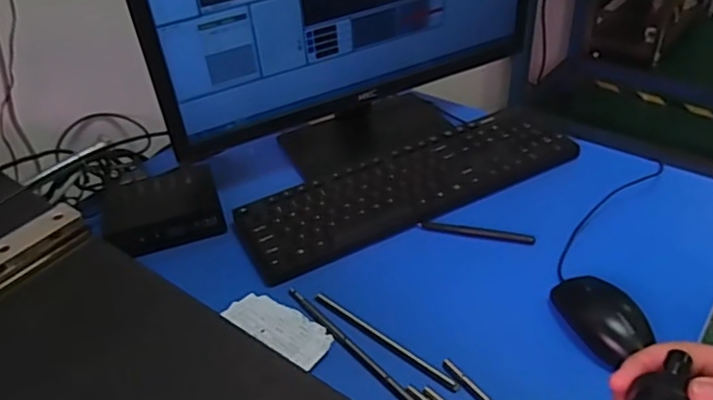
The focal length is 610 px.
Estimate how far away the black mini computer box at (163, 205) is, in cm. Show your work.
Opposite edges: (101, 227), (218, 196)
Actual size ≈ 14.6 cm
Size in the image = √((218 - 101)² + (227 - 196)²) = 121 px
Distance = focal length · actual size / size in the image = 610 · 14.6 / 121 = 73.6 cm
